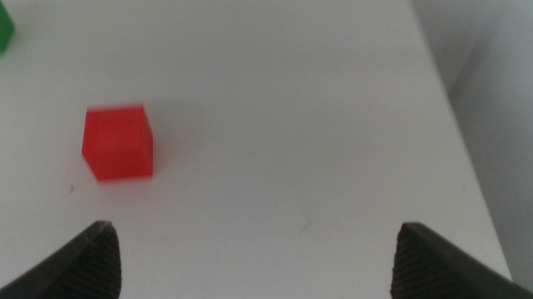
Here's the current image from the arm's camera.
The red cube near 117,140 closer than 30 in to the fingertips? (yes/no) Yes.
